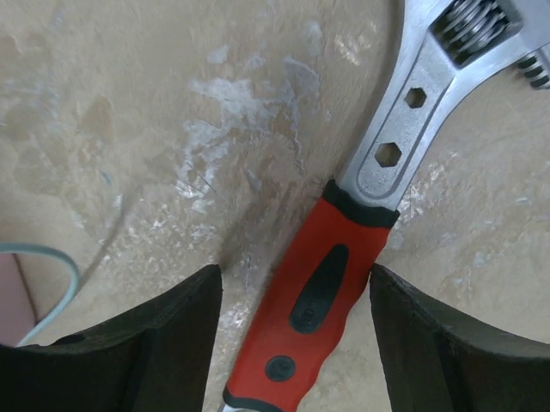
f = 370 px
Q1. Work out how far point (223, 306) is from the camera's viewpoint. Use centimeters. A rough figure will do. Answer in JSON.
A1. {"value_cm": 16}

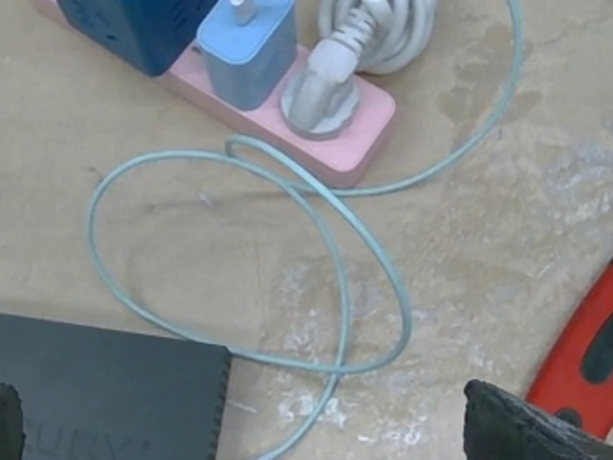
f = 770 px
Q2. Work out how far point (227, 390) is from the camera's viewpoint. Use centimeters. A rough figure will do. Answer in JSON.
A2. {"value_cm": 33}

